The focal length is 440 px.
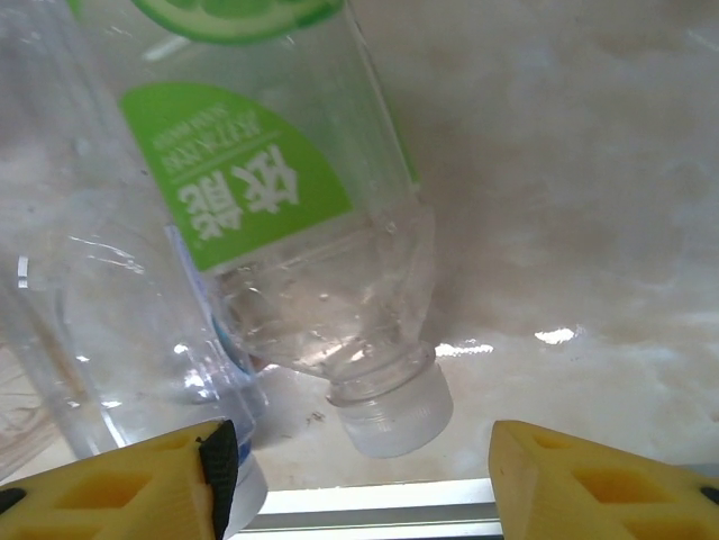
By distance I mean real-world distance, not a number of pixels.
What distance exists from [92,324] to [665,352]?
0.207 metres

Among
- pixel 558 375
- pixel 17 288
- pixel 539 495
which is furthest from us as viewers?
pixel 17 288

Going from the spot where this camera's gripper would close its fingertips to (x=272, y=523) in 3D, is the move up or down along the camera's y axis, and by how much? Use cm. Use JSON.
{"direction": "down", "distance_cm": 7.0}

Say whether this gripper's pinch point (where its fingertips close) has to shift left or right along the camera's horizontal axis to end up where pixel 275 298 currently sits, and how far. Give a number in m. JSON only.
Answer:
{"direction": "left", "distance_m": 0.020}

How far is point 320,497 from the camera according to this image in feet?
0.589

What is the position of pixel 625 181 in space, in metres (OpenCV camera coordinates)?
(0.080, -0.028, 0.132)

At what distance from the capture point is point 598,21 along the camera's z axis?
0.123 m

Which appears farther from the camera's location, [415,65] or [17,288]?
[17,288]

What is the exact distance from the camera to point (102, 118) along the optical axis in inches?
5.93

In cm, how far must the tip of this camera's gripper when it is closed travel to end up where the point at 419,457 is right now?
8.2

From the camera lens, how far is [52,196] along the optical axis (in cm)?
16.0

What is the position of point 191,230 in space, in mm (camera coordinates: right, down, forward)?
(-36, -10, 95)

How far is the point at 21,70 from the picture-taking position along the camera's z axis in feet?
0.494

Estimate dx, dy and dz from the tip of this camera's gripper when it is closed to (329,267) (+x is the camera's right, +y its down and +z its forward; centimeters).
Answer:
(-0.7, -3.7, 0.4)

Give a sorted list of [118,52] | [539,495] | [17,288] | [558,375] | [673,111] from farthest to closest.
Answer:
[17,288], [558,375], [673,111], [118,52], [539,495]

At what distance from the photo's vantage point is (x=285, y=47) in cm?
8.5

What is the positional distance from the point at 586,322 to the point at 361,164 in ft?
0.324

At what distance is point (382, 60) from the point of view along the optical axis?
13.4 centimetres

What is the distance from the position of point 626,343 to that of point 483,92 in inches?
3.66

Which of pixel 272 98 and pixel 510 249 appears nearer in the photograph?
pixel 272 98

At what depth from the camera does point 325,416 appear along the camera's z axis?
6.57 inches

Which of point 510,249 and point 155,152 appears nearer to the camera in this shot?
point 155,152

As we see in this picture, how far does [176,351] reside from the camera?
16.9cm

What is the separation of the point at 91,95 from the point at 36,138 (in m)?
0.028

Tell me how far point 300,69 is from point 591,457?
0.087 m

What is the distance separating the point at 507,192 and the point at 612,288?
0.046 meters

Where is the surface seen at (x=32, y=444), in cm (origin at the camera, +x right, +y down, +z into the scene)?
(-12.5, 6.5, 16.7)
